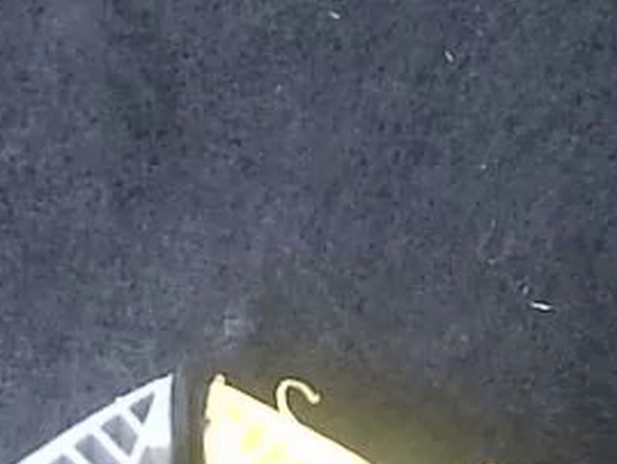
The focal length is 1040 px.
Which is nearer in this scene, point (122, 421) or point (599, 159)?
point (122, 421)

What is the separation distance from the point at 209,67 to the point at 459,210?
0.122ft

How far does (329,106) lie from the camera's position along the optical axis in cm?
13.5

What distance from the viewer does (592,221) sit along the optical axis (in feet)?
0.449

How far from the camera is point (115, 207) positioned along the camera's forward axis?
0.433 ft

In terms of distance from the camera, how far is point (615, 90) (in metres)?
0.138

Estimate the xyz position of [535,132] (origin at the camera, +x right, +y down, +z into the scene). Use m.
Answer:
(0.030, -0.013, 0.137)

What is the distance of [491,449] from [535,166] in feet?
0.121

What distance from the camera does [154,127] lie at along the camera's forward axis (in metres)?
0.133

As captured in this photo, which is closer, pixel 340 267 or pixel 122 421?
pixel 122 421

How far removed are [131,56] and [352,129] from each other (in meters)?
0.030

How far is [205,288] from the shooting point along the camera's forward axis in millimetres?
132

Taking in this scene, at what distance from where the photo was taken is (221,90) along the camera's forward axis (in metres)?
0.134

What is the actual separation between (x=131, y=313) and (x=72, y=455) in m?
0.029

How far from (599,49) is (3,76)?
77mm

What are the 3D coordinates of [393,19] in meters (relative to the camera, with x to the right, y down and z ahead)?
(0.011, -0.028, 0.136)

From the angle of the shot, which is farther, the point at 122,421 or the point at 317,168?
the point at 317,168

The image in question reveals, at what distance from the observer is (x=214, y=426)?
0.117 metres

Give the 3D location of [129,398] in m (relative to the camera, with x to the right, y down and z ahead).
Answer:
(-0.020, 0.019, 0.117)

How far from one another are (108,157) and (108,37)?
0.015m

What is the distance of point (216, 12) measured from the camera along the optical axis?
13.4cm
